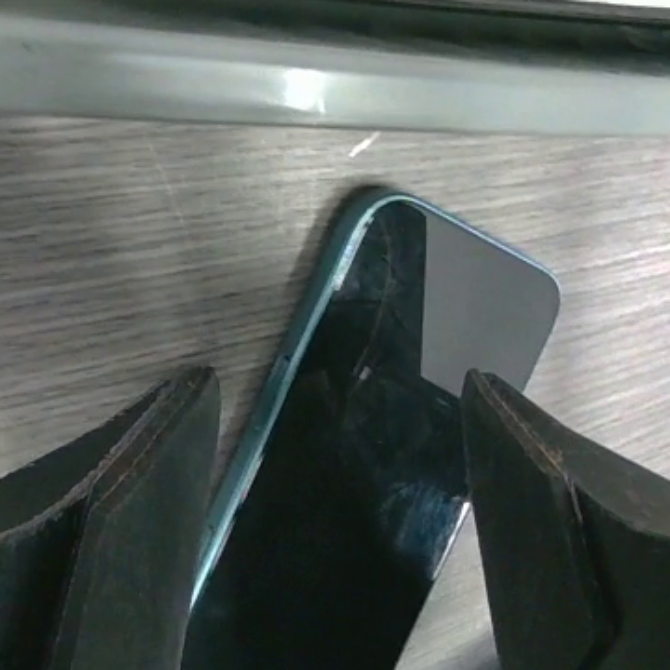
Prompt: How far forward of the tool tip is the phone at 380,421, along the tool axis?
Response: approximately 6 mm

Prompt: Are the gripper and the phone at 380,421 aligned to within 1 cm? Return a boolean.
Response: false

